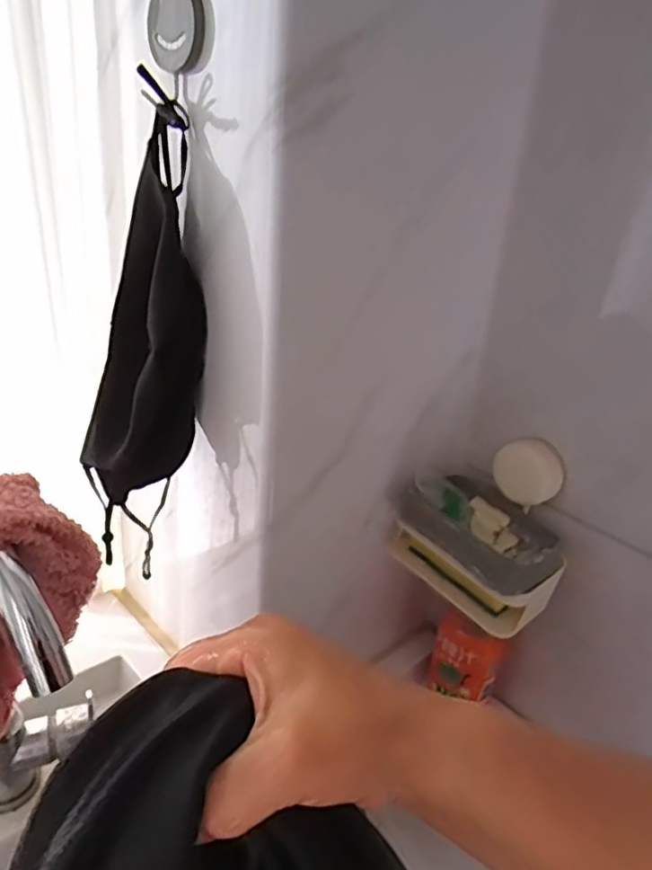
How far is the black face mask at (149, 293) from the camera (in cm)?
45.3
